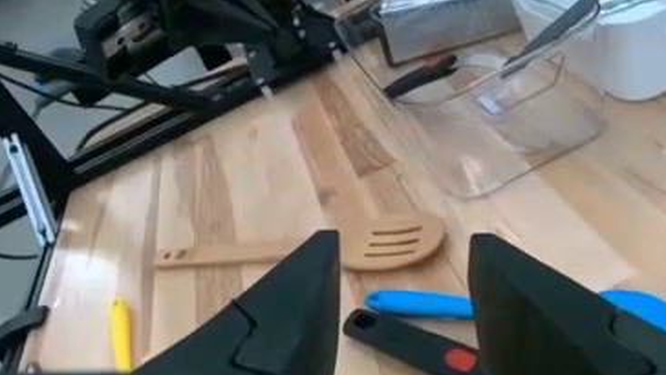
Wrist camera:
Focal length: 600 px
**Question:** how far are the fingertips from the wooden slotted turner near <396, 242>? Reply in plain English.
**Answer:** Straight-line range from the fingertips to the wooden slotted turner near <396, 242>: 37.0 centimetres.

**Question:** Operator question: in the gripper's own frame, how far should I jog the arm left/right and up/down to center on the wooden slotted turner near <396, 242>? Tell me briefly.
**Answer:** You'd move 2.5 centimetres to the right and 17.7 centimetres down.

